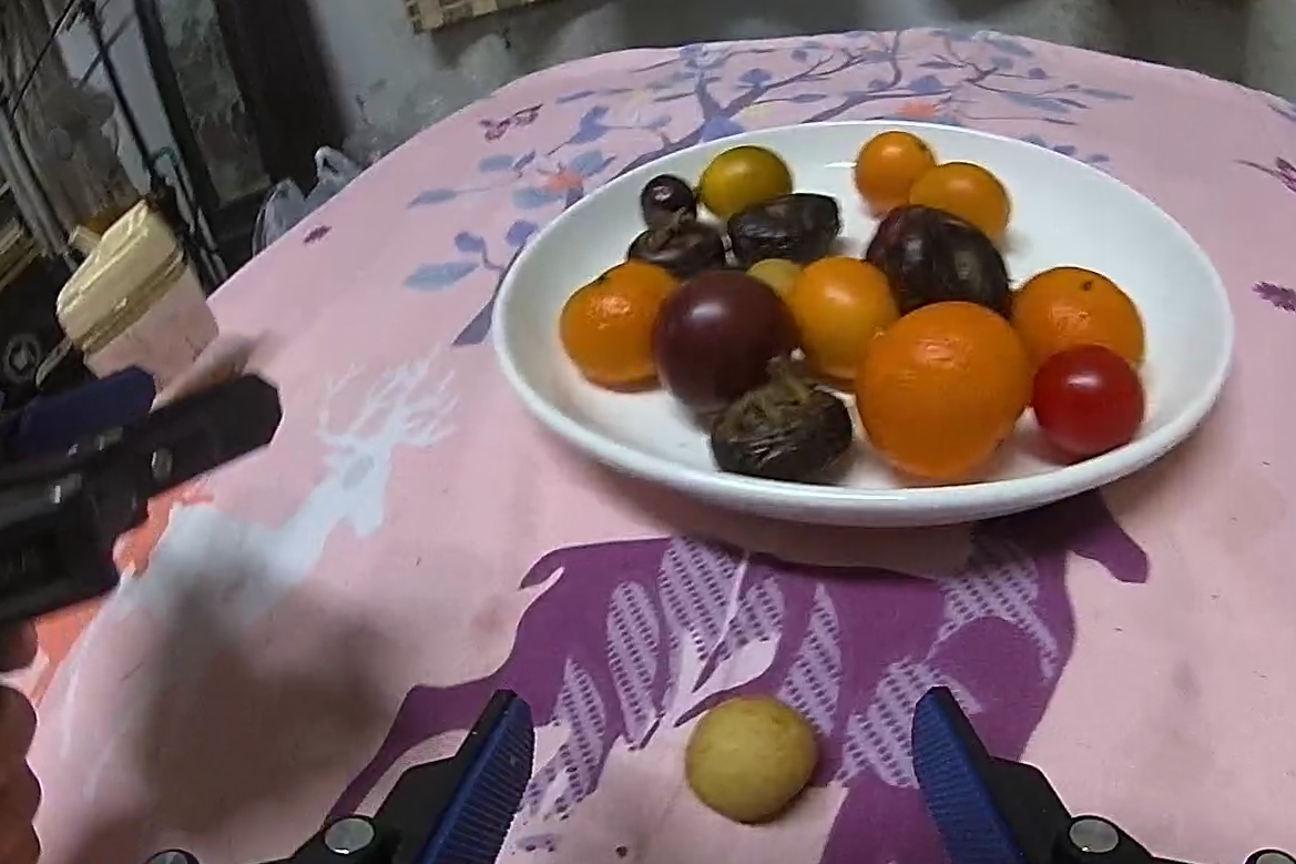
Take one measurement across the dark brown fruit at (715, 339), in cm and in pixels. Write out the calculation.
Real size ~ 3.9 cm
Opposite edges: (667, 388), (768, 287)
Apparent size = sqrt((768 - 667)**2 + (388 - 287)**2) = 143 px
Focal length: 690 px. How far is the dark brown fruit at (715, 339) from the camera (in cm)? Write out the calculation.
Depth = focal length * real size / apparent size = 690 * 3.9 / 143 = 18.8 cm
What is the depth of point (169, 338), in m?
0.26
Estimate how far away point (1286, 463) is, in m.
0.16
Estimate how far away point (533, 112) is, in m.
0.51
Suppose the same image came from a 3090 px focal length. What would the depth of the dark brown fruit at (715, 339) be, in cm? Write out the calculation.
Depth = focal length * real size / apparent size = 3090 * 3.9 / 143 = 84.3 cm
